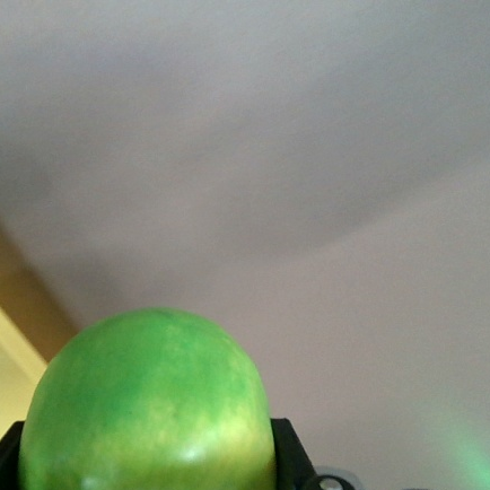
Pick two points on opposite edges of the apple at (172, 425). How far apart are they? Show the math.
Actual size ≈ 7.3 cm
Endpoints: (25, 425), (270, 425)
Size in the image = 270 - 25 = 245 px
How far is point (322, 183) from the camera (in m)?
0.26
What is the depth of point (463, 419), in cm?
40.1
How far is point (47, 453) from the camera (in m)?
0.12
